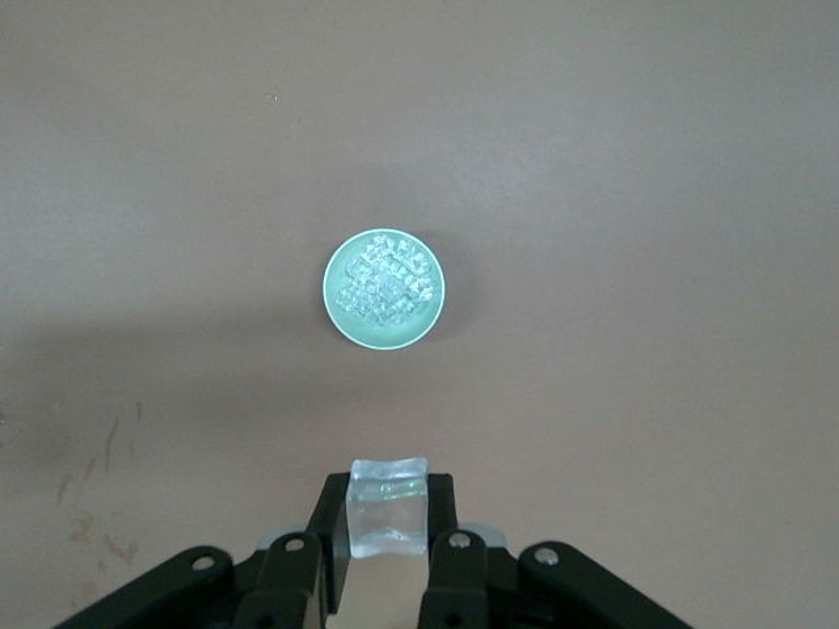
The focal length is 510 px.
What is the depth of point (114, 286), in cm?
61.2
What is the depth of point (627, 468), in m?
0.648
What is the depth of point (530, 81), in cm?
56.9
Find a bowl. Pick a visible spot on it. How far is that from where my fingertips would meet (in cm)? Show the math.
Where the fingertips would meet: at (389, 501), depth ≈ 16.4 cm
Bowl: at (338, 316), depth ≈ 57.7 cm
Ahead = object depth - fingertip depth = 57.7 - 16.4 = 41.3 cm
Right of the fingertips ≈ -8.4 cm
Down from the fingertips ≈ -6.0 cm
Distance = √(ahead² + right² + down²) = √(41.3² + (-8.4)² + (-6.0)²) = 42.6 cm
